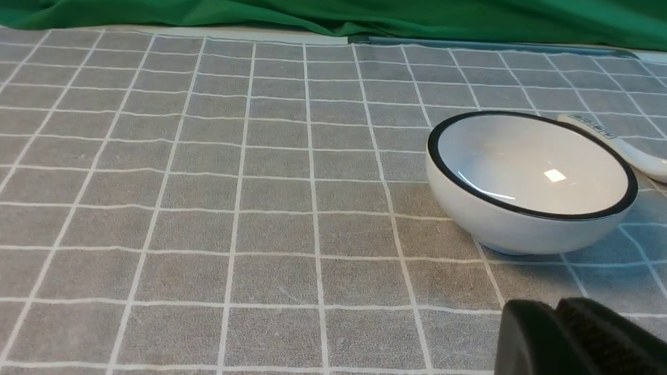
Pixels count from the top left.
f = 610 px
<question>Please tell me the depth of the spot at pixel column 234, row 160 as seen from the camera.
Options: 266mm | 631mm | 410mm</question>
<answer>410mm</answer>
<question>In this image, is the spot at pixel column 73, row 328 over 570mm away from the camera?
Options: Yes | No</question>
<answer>No</answer>
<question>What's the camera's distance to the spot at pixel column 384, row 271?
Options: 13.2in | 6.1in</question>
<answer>13.2in</answer>
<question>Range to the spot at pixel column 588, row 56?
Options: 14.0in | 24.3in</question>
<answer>24.3in</answer>
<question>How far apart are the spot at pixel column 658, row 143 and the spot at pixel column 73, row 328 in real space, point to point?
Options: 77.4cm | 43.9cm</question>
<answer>43.9cm</answer>
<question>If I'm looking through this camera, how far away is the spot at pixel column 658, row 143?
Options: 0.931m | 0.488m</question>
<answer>0.488m</answer>
